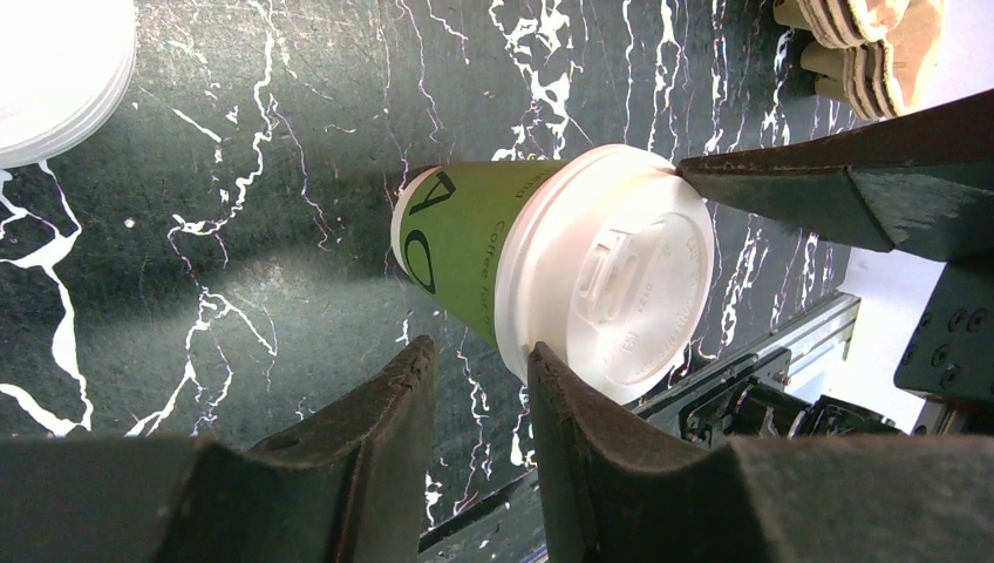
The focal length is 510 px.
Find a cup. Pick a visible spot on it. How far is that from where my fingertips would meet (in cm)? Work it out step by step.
Where the fingertips would meet: pixel (479, 346), depth ≈ 14.9 cm
Cup: pixel (557, 249), depth ≈ 14.0 cm
Ahead = object depth - fingertip depth = 14.0 - 14.9 = -0.9 cm
Right of the fingertips ≈ 2.2 cm
Down from the fingertips ≈ -2.8 cm
Distance = √(ahead² + right² + down²) = √((-0.9)² + 2.2² + (-2.8)²) = 3.7 cm
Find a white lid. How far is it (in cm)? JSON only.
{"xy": [67, 38], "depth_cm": 11.8}
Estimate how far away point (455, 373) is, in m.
0.282
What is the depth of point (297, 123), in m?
0.198
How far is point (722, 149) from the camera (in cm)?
38.3
